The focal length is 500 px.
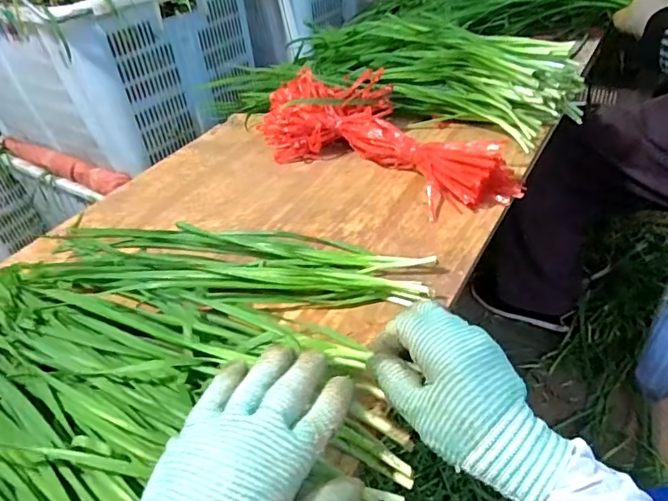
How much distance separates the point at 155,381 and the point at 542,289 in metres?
0.901

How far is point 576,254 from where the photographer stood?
1.036m

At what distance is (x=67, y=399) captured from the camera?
371mm

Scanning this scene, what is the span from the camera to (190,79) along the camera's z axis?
1059 mm

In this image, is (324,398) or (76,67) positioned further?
(76,67)

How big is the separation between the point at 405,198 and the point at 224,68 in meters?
0.728

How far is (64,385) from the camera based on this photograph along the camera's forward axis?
1.252ft

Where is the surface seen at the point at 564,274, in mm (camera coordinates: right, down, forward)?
(496, 51, 1042)

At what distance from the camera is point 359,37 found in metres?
0.758

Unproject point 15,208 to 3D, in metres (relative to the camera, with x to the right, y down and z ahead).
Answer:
(-0.858, -0.113, 1.446)

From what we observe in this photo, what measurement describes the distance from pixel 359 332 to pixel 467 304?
0.835m

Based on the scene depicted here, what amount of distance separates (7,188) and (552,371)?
56.87 inches

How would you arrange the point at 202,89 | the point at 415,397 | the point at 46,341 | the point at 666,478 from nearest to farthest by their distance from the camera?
the point at 415,397
the point at 46,341
the point at 666,478
the point at 202,89

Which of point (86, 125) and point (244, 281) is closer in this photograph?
point (244, 281)

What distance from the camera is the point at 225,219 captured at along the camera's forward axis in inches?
22.69

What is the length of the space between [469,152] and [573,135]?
561 millimetres

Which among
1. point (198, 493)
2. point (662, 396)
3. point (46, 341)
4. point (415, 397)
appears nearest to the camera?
point (198, 493)

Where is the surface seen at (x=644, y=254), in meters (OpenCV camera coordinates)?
(0.725, 0.009, 1.117)

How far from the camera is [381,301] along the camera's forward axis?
44.5 cm

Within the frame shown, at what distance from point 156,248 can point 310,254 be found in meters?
0.159

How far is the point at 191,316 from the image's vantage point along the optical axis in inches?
16.67

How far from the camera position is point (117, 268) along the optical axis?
50.7 centimetres
